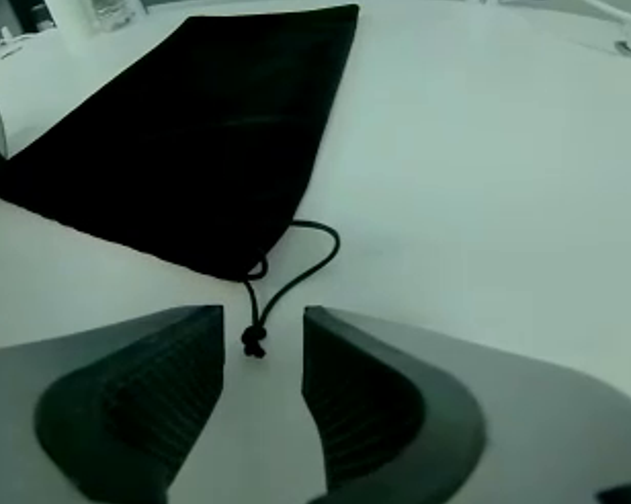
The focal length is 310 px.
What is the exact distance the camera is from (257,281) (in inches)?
5.57

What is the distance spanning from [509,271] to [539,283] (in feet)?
0.050

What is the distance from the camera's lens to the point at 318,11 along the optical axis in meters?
0.291

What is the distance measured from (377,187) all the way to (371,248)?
3.8 cm

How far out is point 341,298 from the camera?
13.6cm

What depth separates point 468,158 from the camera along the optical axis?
6.68 inches

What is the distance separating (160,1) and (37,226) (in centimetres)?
49.5

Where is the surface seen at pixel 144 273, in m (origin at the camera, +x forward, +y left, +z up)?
(0.145, 0.085, -0.014)

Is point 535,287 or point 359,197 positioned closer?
point 535,287

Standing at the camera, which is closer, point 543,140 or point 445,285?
point 445,285

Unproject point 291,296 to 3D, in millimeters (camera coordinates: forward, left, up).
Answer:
(137, 10, -19)

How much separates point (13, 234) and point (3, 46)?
992 mm

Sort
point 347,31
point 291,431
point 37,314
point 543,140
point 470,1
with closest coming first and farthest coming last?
point 291,431 → point 37,314 → point 543,140 → point 347,31 → point 470,1

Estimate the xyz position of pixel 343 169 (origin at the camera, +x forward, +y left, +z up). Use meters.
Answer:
(0.172, -0.016, 0.046)

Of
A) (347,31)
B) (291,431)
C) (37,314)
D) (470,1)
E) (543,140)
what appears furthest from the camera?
(470,1)

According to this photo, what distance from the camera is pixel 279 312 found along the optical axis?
5.26 inches

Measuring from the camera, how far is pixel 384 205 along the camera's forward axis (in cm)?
15.8

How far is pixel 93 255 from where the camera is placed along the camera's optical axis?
150 millimetres

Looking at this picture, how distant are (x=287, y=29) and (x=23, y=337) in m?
0.346

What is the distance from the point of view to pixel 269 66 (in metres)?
0.231

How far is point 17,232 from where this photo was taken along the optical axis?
160 mm

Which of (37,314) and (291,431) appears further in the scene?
(37,314)

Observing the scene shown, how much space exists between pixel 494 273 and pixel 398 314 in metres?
0.047
